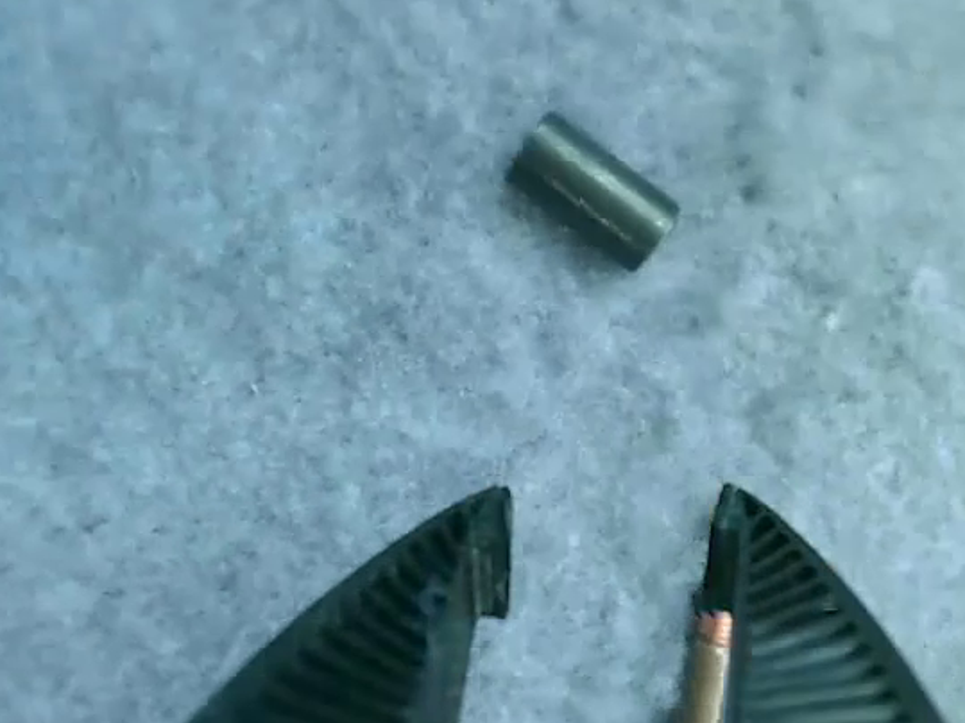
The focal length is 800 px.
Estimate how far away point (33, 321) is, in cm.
16.6
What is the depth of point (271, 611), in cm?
17.2
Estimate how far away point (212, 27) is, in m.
0.171
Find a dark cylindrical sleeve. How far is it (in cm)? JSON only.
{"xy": [591, 195], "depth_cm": 16.6}
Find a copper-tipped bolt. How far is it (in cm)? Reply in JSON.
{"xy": [704, 704], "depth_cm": 17.5}
